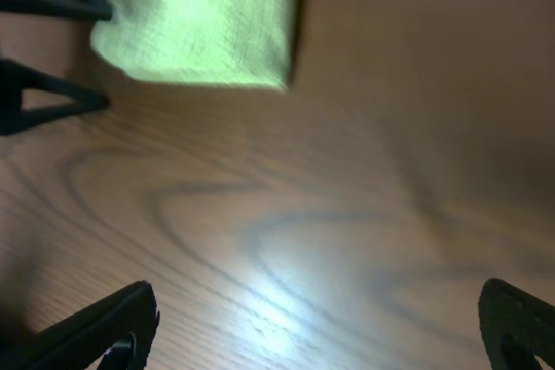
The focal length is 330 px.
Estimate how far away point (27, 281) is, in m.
0.312
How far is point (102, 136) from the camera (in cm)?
30.0
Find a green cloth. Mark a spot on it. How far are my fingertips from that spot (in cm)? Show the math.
Where the fingertips would meet: pixel (311, 305), depth: about 9.5 cm
Green cloth: pixel (177, 41), depth: about 23.6 cm
Forward = object depth - fingertip depth = 23.6 - 9.5 = 14.1 cm
Right of the fingertips: about -9.6 cm
Down from the fingertips: about -13.6 cm
Total distance = sqrt(forward^2 + right^2 + down^2) = sqrt(14.1^2 + (-9.6)^2 + (-13.6)^2) = 21.8 cm
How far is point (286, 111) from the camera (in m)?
0.246
